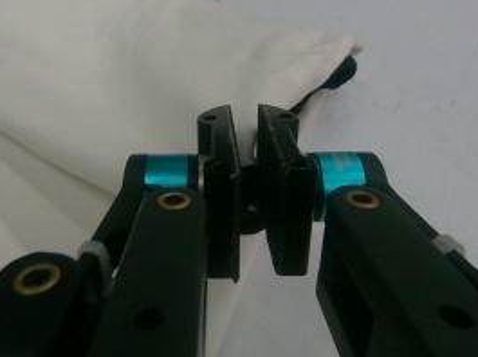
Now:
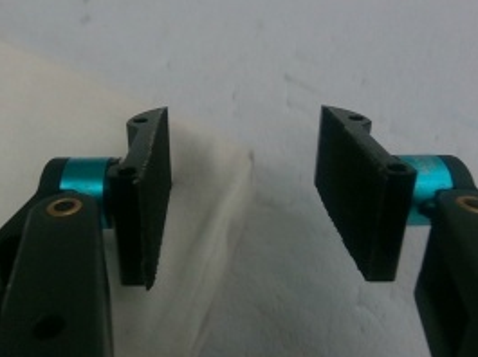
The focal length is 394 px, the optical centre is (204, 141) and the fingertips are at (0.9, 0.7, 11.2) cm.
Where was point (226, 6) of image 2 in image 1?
[296, 19]
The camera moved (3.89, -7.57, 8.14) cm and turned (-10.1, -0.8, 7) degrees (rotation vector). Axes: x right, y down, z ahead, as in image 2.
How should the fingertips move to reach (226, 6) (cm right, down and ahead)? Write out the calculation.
In image 1: (296, 19)
Lens distortion: small
Without the rotation = (296, 19) rotated by (10.1, 0.8, -7) degrees = (288, -75)
Parallax in y = -75 − 6 = -81 px
Pixels from centre = -75 − 141 = -216 px
Depth = (focal length × move down − pixels from centre × move ahead) ÷ parallax = (394 × (-7.57) − (-216) × 8.14) ÷ (-81) = (-2982.58 − (-1758.24)) ÷ (-81) = -1224.34 ÷ (-81) = 15.1 cm
Right of the camera = (x − centre x) × depth ÷ focal length = (226 − 204) × 15.1 ÷ 394 = 0.8 cm
Down from the camera = (y − centre y) × depth ÷ focal length = (6 − 141) × 15.1 ÷ 394 = -5.2 cm
Offset = (right, down, depth) − fingertips = (0.8, -5.2, 15.1) − (0.9, 0.7, 11.2) = (-0.1, -5.9, 3.9) cm
If I closed now, would that point be between the fingertips? no
